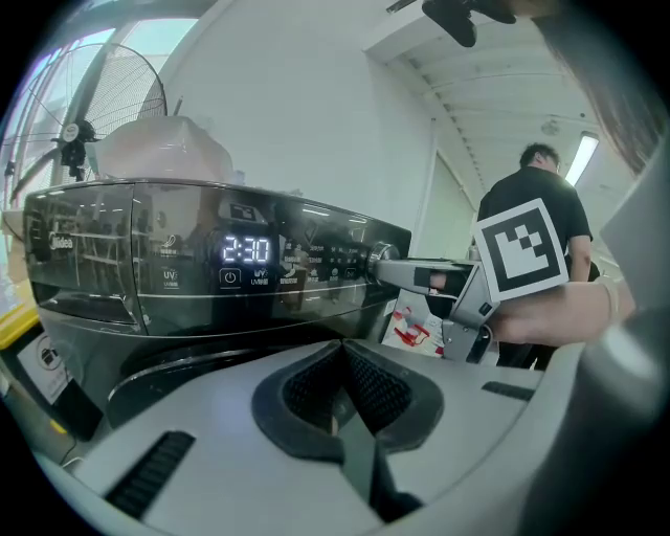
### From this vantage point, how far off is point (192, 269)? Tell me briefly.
Depth: 3.9in.

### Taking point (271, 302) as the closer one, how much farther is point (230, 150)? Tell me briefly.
16.8in more distance.

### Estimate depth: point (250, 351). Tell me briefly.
Looks like 5.0in.

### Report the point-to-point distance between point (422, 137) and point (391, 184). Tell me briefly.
Best guess: 32.2in.

